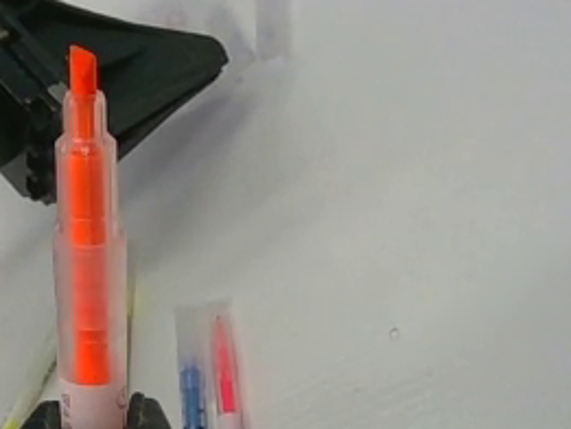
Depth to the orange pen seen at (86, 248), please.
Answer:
5 inches
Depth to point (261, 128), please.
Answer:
16 inches
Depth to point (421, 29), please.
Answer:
15 inches
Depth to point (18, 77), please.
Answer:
13 inches
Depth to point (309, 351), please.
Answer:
14 inches
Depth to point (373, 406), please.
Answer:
13 inches
